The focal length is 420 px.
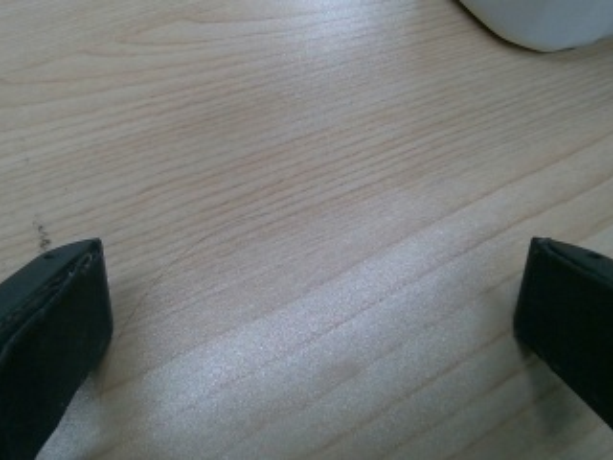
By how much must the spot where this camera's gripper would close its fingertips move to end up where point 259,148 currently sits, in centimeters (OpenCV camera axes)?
(-1.3, -3.1, 0.7)

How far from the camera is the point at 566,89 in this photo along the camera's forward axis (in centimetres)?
14.0

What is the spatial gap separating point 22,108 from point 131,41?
4.2 cm

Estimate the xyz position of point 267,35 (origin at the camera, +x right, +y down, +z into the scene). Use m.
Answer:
(-0.014, -0.067, 0.142)

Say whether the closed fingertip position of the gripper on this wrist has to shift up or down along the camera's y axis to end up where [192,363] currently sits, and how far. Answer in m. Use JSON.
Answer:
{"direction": "down", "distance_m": 0.023}

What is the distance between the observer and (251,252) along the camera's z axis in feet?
0.351

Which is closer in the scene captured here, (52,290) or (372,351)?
(52,290)

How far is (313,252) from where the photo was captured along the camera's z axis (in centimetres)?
10.9

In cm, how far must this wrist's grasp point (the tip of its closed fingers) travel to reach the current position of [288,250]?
0.7

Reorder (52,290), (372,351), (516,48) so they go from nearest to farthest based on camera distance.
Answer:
(52,290) < (372,351) < (516,48)

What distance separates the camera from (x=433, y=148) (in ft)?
0.414

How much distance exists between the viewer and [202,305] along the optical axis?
0.100 m

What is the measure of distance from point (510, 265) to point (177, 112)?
0.338ft

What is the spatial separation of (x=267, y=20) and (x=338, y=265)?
0.093 metres

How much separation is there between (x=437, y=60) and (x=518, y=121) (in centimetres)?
3.3

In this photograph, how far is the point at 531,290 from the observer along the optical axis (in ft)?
0.277

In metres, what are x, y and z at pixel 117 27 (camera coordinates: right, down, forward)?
(-0.065, -0.070, 0.138)

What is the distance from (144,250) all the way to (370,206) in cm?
6.2

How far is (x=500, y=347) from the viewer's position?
102 mm

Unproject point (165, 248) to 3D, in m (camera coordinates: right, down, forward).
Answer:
(-0.037, 0.005, 0.105)

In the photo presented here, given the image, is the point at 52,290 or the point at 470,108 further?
the point at 470,108

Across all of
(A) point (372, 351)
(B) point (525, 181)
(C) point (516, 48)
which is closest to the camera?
(A) point (372, 351)

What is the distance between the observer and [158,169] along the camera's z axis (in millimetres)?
115

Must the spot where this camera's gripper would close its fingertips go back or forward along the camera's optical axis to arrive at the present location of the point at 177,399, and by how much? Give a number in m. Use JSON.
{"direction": "back", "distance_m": 0.023}

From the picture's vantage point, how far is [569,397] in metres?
0.098

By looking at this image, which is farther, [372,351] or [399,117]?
[399,117]

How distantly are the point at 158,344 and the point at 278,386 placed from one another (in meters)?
0.030
